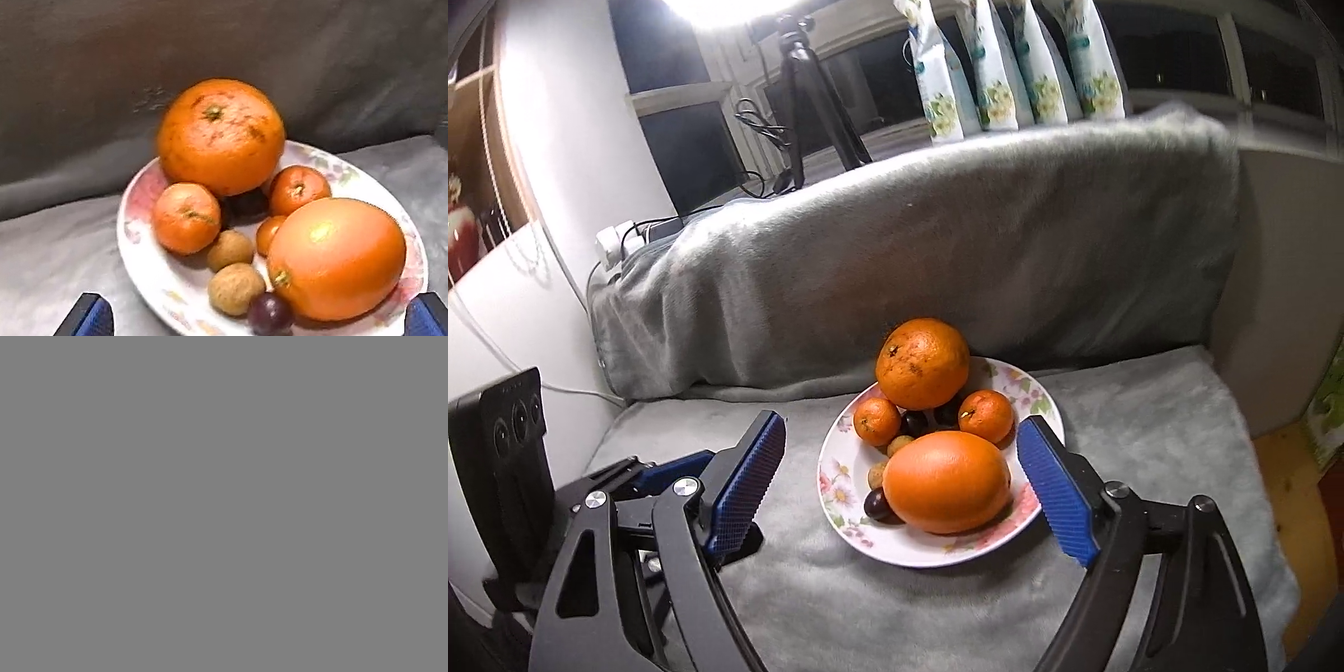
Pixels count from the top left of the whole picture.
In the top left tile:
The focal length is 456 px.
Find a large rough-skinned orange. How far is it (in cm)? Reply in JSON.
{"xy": [222, 137], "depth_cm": 24.2}
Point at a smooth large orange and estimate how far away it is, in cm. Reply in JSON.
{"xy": [336, 259], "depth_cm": 20.7}
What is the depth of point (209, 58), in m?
0.274
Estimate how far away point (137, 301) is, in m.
0.229
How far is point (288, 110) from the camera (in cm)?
33.1
